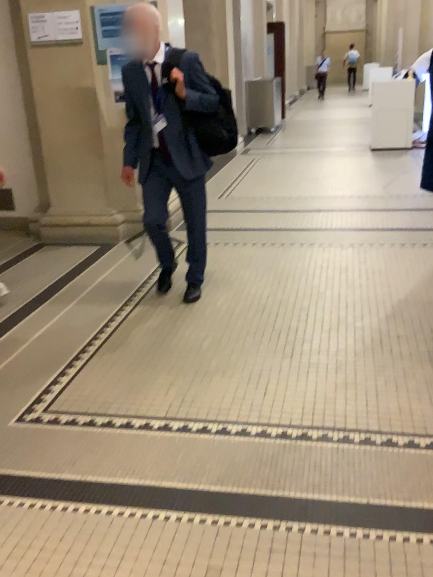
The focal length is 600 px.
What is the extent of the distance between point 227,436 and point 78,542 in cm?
73

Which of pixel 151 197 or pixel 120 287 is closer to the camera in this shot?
pixel 151 197

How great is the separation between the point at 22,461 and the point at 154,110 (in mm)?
2009

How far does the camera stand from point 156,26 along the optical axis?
3.34 meters

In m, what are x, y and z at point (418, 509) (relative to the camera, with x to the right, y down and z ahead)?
(0.66, 0.72, 1.95)

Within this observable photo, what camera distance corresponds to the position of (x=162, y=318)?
353 centimetres

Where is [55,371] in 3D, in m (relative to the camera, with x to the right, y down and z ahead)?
(-0.79, 0.41, 2.99)

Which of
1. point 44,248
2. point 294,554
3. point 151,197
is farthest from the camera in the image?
point 44,248

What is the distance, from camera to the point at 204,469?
2220 millimetres

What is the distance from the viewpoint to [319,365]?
2902mm

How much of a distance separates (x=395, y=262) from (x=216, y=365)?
1.95 metres

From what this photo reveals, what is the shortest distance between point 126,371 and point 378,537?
1.50m

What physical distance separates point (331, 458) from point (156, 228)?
1.97 metres

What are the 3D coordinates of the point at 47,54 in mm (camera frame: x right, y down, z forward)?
(-1339, -1854, 4786)

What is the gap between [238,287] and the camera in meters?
3.92

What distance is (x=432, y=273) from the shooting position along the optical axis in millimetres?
4051

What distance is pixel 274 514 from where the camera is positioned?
197cm

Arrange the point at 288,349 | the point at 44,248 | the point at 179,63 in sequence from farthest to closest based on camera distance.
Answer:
1. the point at 44,248
2. the point at 179,63
3. the point at 288,349

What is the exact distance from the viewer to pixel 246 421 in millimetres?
2495

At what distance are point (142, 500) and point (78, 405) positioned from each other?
73cm

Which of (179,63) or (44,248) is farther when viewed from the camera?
(44,248)

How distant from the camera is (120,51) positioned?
14.2 feet
